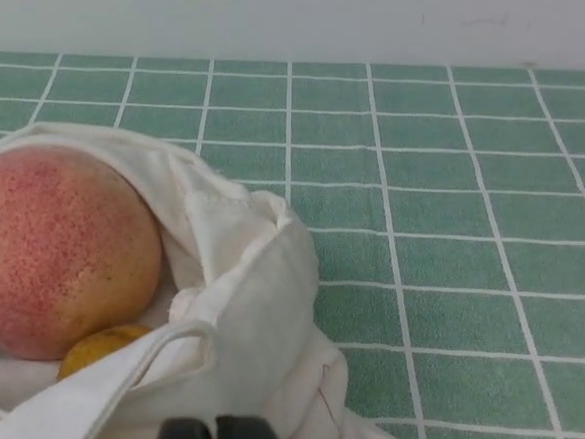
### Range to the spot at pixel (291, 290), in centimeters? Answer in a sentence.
The z-distance from the camera to the spot at pixel (291, 290) is 31.8 centimeters.

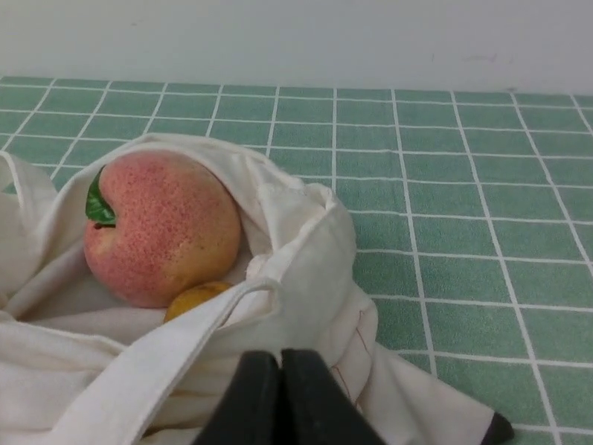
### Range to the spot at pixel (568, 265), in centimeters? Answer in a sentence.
The z-distance from the camera to the spot at pixel (568, 265) is 42.0 centimeters.

